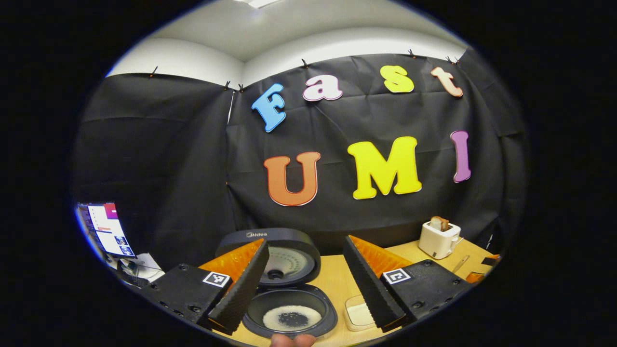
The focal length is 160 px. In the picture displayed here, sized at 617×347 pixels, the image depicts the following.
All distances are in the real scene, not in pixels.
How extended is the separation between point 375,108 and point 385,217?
0.593 meters

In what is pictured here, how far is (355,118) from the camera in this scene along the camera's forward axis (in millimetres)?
679

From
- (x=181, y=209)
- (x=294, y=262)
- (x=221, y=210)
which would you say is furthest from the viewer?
(x=221, y=210)

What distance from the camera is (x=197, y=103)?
2.403ft

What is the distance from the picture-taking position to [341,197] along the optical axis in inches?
27.50

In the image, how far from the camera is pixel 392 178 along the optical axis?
24.11 inches

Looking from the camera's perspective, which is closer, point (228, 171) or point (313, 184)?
point (313, 184)

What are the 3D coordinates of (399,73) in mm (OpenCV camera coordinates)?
(527, -641, 562)

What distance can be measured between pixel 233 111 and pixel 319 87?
65.4cm

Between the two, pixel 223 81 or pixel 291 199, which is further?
pixel 223 81

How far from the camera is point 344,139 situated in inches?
27.42

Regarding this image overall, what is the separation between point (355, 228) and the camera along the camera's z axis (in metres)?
0.663

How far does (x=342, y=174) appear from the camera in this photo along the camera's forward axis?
701 mm

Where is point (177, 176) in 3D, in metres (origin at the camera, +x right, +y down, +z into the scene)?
(-0.710, 0.008, 0.641)

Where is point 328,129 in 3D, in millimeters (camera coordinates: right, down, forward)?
(114, -254, 732)

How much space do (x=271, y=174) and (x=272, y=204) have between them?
18.8 centimetres

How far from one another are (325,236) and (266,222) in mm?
328

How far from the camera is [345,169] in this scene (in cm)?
69.9

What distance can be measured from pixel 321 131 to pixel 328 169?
224 millimetres

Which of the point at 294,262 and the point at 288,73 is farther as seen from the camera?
the point at 288,73

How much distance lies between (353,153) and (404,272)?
26.17 inches

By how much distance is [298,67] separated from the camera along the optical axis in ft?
2.653

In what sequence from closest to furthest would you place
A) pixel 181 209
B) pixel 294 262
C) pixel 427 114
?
pixel 294 262
pixel 427 114
pixel 181 209
